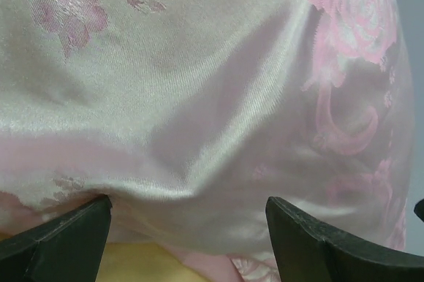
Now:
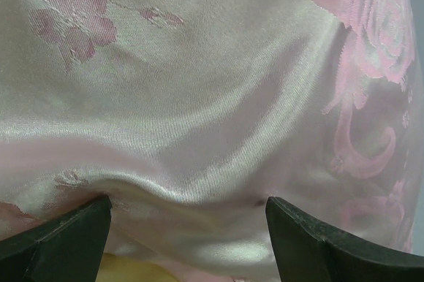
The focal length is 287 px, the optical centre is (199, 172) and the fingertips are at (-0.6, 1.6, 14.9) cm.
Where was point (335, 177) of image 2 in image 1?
[319, 154]
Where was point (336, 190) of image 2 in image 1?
[320, 166]
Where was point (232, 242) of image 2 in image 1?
[225, 222]
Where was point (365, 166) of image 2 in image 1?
[348, 143]
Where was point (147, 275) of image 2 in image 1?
[147, 254]
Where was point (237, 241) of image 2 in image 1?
[230, 220]
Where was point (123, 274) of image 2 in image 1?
[125, 255]
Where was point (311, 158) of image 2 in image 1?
[294, 135]
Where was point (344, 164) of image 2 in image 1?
[327, 140]
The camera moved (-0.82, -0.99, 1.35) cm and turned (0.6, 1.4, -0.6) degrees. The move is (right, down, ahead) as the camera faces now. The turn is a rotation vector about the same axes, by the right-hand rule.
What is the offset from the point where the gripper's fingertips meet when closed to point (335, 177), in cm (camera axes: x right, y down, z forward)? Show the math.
Same point in image 1: (319, 154)
Lens distortion: small
Without the rotation = (319, 154) rotated by (-0.6, -1.4, 0.6) degrees = (311, 158)
Disparity in x = 311 - 335 = -24 px
Pixels from centre = 311 - 199 = 112 px
Depth = (focal length * move right - pixels from centre * move ahead) / disparity = (287 * (-0.82) - 112 * 1.35) / (-24) = (-235.34 - 151.2) / (-24) = -386.54 / (-24) = 16.1 cm
Right of the camera = (x - centre x) * depth / focal length = (335 - 199) * 16.1 / 287 = 7.6 cm
Down from the camera = (y - centre y) * depth / focal length = (177 - 172) * 16.1 / 287 = 0.3 cm
From the fingertips = (right, down, depth) - fingertips = (7.6, 0.3, 16.1) - (-0.6, 1.6, 14.9) = (8.2, -1.3, 1.2) cm
Between the fingers? no
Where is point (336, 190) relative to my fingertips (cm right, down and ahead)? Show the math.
Same point in image 1: (320, 166)
Lens distortion: small
Without the rotation = (320, 166) rotated by (-0.6, -1.4, 0.6) degrees = (312, 170)
Disparity in x = 312 - 336 = -24 px
Pixels from centre = 312 - 199 = 113 px
Depth = (focal length * move right - pixels from centre * move ahead) / disparity = (287 * (-0.82) - 113 * 1.35) / (-24) = (-235.34 - 152.55) / (-24) = -387.89 / (-24) = 16.2 cm
Right of the camera = (x - centre x) * depth / focal length = (336 - 199) * 16.2 / 287 = 7.7 cm
Down from the camera = (y - centre y) * depth / focal length = (190 - 172) * 16.2 / 287 = 1.0 cm
From the fingertips = (right, down, depth) - fingertips = (7.7, 1.0, 16.2) - (-0.6, 1.6, 14.9) = (8.3, -0.6, 1.3) cm
Between the fingers? no
